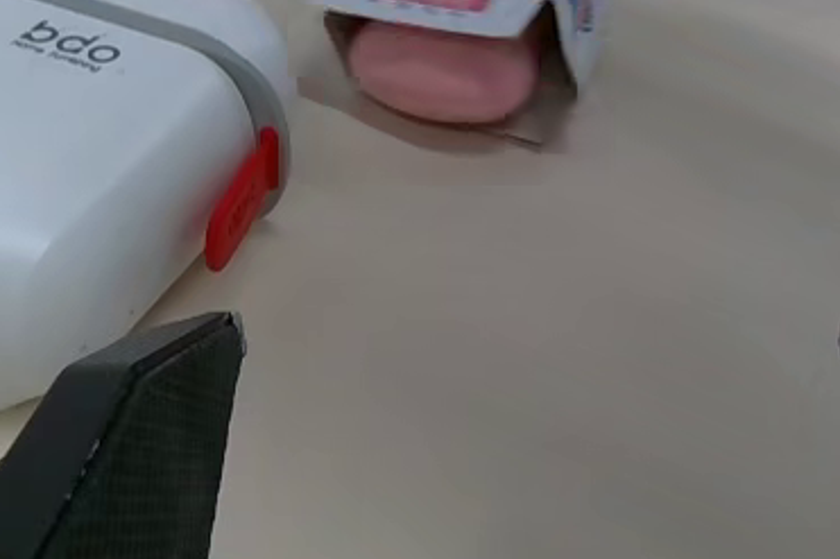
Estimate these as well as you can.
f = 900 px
The true width of the pink soap bar at (426, 73) is 0.9 inches.
The red latch at (254, 179) lies at roughly 7.0 inches from the camera.
From one end to the other, the pink soap bar at (426, 73) is roughly 1.9 inches.
